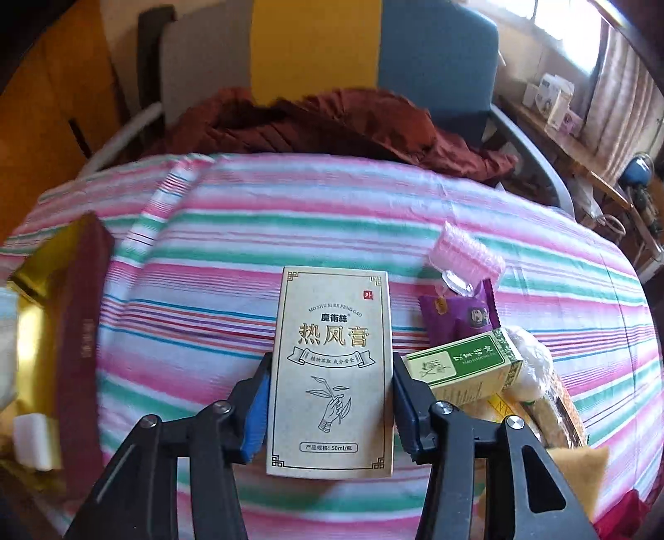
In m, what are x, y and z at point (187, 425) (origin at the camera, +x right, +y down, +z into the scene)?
(-0.049, 0.046, 0.069)

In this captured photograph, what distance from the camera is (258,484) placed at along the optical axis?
0.12 meters

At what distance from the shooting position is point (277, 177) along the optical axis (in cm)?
26.5

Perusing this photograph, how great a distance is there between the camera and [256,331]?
0.18m

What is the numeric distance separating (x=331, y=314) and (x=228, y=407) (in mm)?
59

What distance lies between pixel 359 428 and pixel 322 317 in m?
0.05

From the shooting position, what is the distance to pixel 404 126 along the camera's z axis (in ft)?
1.09

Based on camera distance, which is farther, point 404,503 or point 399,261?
point 399,261

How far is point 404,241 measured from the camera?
22.5cm

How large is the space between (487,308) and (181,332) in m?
0.23

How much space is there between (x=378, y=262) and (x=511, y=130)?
0.67 meters

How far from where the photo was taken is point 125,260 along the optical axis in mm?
209

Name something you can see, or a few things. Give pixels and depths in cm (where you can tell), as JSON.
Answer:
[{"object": "box", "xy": [79, 332]}, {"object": "beige carton", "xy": [332, 374], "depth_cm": 10.2}]

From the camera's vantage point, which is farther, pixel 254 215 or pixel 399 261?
pixel 254 215

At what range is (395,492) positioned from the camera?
0.411 ft

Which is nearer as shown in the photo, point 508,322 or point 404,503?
point 404,503

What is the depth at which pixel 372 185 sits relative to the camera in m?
0.26

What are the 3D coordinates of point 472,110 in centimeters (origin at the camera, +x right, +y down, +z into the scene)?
(44.0, -55.9, 55.1)
